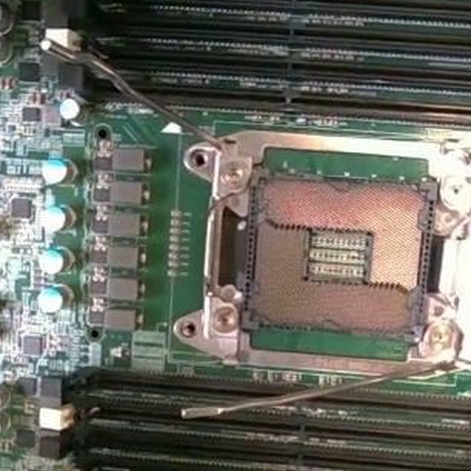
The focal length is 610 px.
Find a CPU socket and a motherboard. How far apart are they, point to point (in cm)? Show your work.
CPU socket: pixel (359, 256), depth: about 19.8 cm
Motherboard: pixel (456, 190), depth: about 19.1 cm
Difference in the image plane: about 3.6 cm
Depth difference = 19.8 - 19.1 = 0.7 cm
Total distance = sqrt(difference in the image plane^2 + depth difference^2) = sqrt(3.6^2 + 0.7^2) = 3.7 cm
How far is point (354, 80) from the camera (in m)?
0.19
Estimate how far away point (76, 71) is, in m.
0.18
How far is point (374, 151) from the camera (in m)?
0.20
